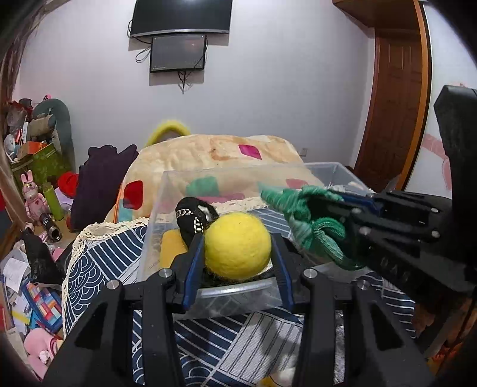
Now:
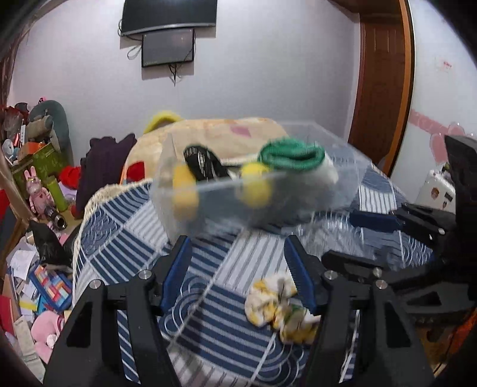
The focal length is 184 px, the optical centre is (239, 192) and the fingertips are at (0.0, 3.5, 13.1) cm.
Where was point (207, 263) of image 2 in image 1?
[210, 348]
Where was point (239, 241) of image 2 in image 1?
[248, 327]
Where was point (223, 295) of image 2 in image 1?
[226, 385]
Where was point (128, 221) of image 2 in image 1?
[117, 277]
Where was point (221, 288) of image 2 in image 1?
[225, 375]
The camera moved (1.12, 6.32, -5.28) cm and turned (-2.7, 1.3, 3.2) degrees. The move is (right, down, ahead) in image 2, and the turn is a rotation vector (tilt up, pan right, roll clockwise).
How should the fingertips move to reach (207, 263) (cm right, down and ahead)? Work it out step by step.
Match in image 1: (210, 348)
Lens distortion: too large to triangulate
Estimated depth ≈ 17.7 cm
Right of the camera ≈ -3.2 cm
Down from the camera ≈ 7.2 cm
Offset = (right, down, depth) - fingertips = (-3.2, 7.2, 17.7) - (0.0, 3.5, 13.1) = (-3.2, 3.7, 4.6) cm
Between the fingers? no
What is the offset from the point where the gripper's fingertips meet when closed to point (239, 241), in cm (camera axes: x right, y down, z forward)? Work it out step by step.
Match in image 1: (248, 327)
Lens distortion: too large to triangulate
Estimated depth ≈ 19.6 cm
Right of the camera = (x - centre x) × depth / focal length = (239 - 239) × 19.6 / 184 = 0.0 cm
Down from the camera = (y - centre y) × depth / focal length = (241 - 192) × 19.6 / 184 = 5.2 cm
Offset = (right, down, depth) - fingertips = (0.0, 5.2, 19.6) - (0.0, 3.5, 13.1) = (0.0, 1.7, 6.5) cm
Between the fingers? no
